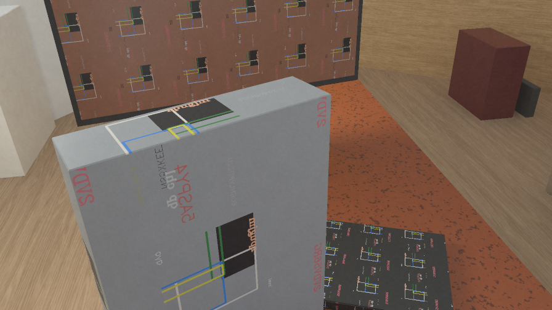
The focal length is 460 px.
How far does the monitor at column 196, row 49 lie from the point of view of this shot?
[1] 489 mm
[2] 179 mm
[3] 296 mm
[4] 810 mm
[4] 810 mm
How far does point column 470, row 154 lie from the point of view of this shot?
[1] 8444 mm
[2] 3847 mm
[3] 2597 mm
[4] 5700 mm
[3] 2597 mm
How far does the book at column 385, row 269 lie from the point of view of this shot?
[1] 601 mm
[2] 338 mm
[1] 601 mm
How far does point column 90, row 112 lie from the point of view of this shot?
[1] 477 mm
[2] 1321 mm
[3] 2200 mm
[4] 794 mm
[4] 794 mm
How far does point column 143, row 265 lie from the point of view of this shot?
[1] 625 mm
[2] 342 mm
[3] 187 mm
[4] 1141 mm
[2] 342 mm
